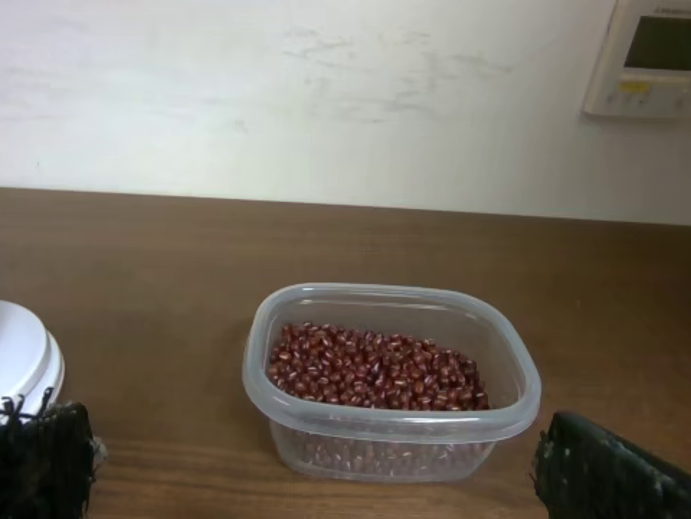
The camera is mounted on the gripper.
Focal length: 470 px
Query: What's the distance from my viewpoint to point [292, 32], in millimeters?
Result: 523 mm
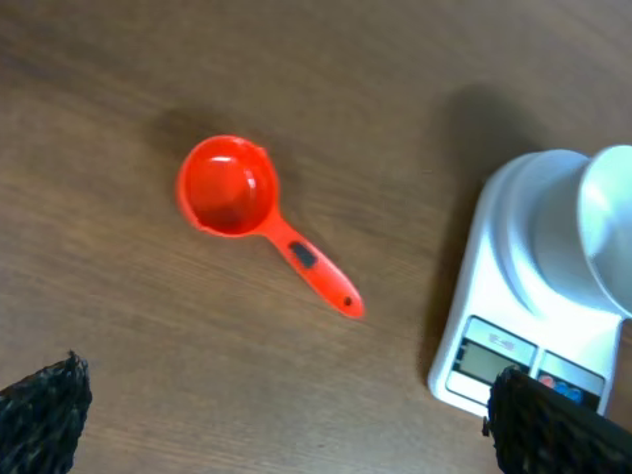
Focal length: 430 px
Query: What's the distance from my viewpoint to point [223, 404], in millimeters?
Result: 249 mm
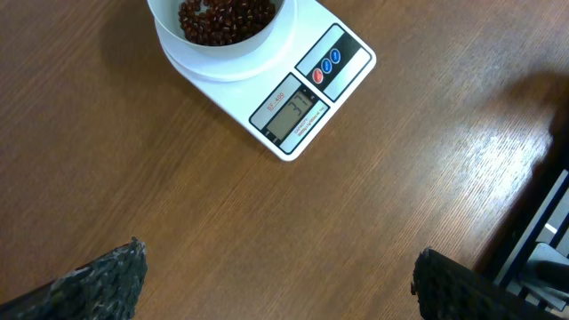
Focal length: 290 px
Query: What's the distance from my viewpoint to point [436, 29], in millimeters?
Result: 331 mm
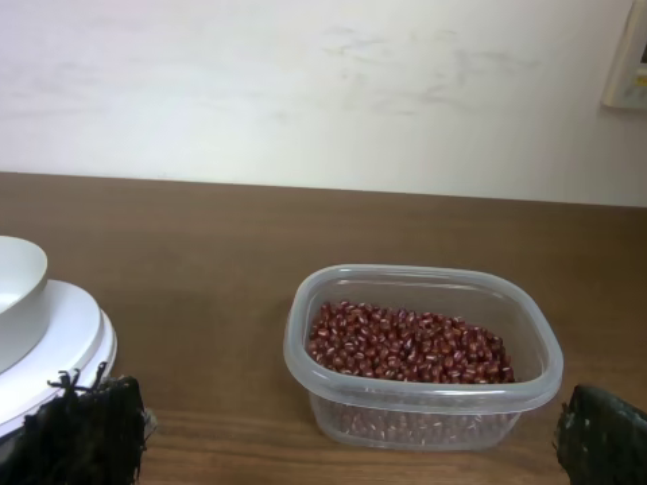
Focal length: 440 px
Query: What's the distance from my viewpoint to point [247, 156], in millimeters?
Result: 612 mm
